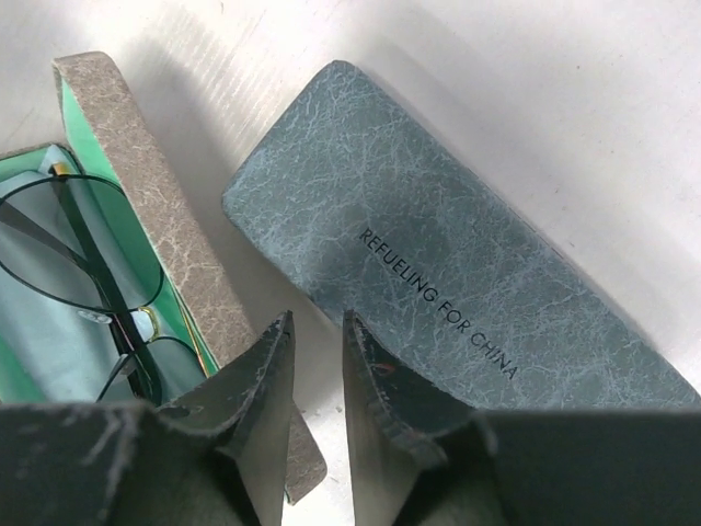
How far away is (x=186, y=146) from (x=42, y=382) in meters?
0.11

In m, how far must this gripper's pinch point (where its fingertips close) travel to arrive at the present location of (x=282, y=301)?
0.05

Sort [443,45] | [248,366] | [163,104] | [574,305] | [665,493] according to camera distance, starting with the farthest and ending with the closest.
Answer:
[163,104], [443,45], [574,305], [248,366], [665,493]

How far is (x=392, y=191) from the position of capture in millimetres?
147

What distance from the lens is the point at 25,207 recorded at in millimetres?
171

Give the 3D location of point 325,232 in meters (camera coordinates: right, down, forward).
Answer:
(-0.008, -0.010, 0.154)

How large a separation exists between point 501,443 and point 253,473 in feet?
0.13

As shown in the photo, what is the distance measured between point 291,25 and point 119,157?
8.3 centimetres

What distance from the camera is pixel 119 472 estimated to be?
30 millimetres

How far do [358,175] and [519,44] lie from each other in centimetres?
7.5

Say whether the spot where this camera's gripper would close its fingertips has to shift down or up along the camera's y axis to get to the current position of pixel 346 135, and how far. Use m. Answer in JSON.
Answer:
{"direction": "up", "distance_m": 0.056}

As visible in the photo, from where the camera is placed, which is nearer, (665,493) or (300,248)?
(665,493)

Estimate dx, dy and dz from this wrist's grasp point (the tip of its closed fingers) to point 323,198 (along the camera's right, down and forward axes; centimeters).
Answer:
(0.2, -3.8, 0.2)

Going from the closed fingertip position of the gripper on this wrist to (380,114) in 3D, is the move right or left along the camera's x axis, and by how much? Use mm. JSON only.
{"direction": "right", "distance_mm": 20}

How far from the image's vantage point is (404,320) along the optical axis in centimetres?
15.5

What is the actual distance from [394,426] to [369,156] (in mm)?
100

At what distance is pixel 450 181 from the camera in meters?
0.14

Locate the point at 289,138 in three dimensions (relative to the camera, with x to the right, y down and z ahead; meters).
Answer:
(-0.020, -0.040, 0.149)

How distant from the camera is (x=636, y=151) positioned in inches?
6.53

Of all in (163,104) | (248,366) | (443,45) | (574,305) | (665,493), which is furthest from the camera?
(163,104)

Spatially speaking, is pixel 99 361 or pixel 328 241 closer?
pixel 328 241

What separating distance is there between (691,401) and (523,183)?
8.5cm

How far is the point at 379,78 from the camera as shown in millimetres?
174

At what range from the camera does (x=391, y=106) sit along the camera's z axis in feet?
0.47

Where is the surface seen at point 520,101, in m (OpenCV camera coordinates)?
(0.059, -0.056, 0.168)

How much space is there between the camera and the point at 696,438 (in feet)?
0.11
